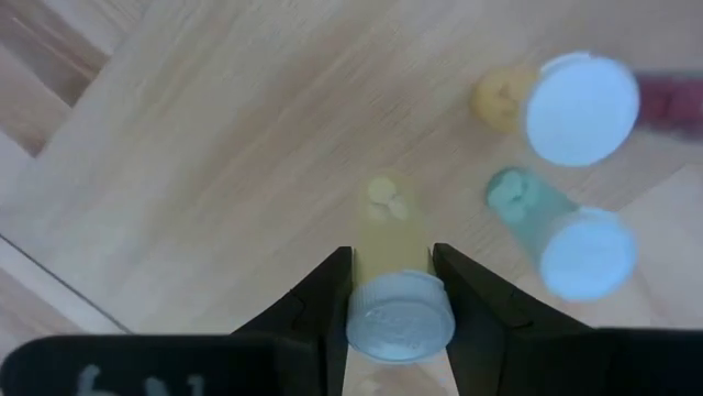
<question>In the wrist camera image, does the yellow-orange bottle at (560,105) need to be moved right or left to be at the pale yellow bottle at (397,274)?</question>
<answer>left</answer>
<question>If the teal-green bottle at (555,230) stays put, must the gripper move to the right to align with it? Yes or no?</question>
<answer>yes</answer>
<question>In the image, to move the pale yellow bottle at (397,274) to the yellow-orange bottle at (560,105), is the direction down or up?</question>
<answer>up</answer>
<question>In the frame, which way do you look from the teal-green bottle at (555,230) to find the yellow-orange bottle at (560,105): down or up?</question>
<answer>up</answer>
